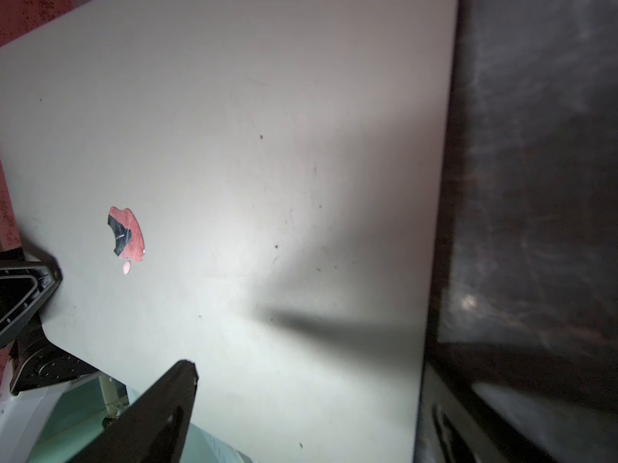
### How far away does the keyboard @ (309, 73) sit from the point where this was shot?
No keyboard in view, so I can't say.

### Find the table. Give the pixel, then the depth in cm.
(559, 201), 6 centimeters

### Where in the image do you see the lid, and how far from the camera (in cm)?
(237, 180), 10 centimeters

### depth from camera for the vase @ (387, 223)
I can't find the vase in this picture.

### How far into the scene is the surface at (174, 346), counting from the camera?
Depth: 15 centimeters.

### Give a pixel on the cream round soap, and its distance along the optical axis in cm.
I don't see a cream round soap.

